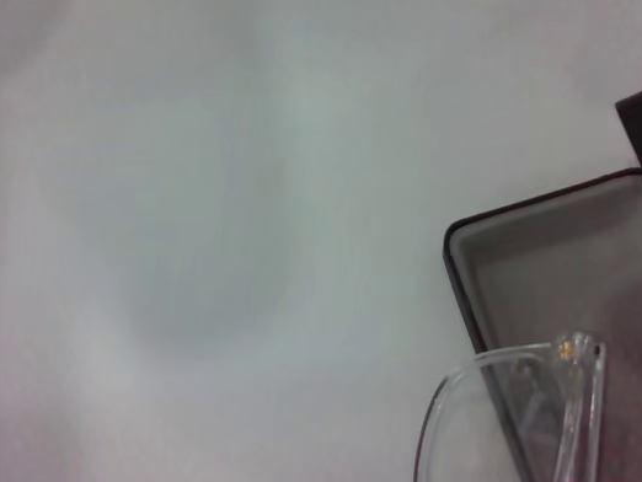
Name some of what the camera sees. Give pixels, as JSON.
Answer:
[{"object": "clear lens", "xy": [501, 445]}]

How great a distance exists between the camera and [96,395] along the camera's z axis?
24.2 centimetres

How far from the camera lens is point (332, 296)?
24.3cm

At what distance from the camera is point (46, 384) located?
246mm

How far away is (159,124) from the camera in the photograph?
0.889 feet

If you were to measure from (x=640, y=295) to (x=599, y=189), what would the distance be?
0.035 m

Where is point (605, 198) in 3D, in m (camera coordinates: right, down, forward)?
(0.089, -0.013, 0.236)

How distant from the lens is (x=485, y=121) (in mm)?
256

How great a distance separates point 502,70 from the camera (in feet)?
0.856

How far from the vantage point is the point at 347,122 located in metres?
0.262

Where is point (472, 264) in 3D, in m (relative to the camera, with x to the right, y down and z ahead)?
(0.048, 0.008, 0.237)

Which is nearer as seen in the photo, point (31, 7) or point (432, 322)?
point (432, 322)

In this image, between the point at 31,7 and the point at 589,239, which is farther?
the point at 31,7

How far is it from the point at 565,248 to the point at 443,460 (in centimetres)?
7.5

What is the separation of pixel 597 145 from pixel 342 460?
0.130 metres

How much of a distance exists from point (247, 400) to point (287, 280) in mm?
40

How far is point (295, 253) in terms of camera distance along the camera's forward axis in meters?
0.249
